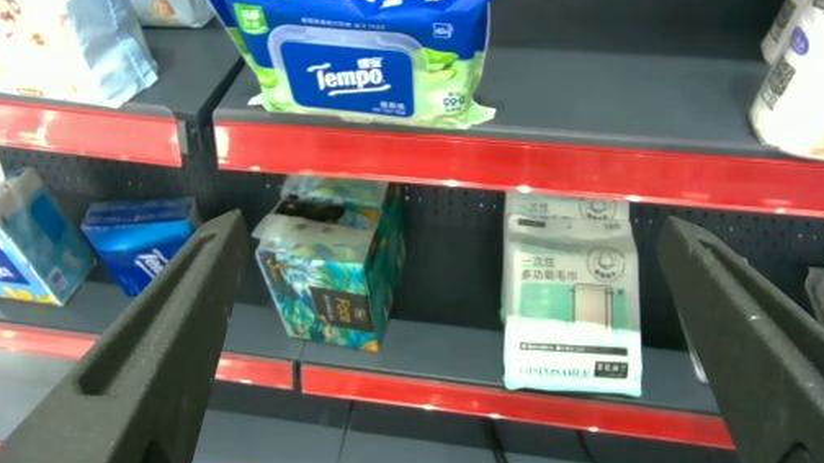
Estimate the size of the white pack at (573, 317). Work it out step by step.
True span ≈ 22.0 cm
Opposite edges: (573, 220), (573, 390)
Span in pixels = 390 - 220 = 170 px
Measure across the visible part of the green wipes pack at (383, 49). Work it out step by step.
True span ≈ 17.4 cm
Opposite edges: (237, 44), (485, 53)
Span in pixels = sqrt((485 - 237)^2 + (53 - 44)^2) = 248 px
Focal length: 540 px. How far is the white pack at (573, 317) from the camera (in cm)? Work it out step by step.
Distance from the camera = focal length * true span / span in pixels = 540 * 22.0 / 170 = 69.9 cm
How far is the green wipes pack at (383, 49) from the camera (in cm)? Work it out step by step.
Distance from the camera = focal length * true span / span in pixels = 540 * 17.4 / 248 = 37.9 cm
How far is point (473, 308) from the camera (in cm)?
75.2
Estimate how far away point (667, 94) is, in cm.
43.6
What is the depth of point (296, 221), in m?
0.614
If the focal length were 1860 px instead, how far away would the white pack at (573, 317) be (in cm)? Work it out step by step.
Distance from the camera = focal length * true span / span in pixels = 1860 * 22.0 / 170 = 240.7 cm
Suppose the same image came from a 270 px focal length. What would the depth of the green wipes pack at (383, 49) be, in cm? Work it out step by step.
Distance from the camera = focal length * true span / span in pixels = 270 * 17.4 / 248 = 18.9 cm
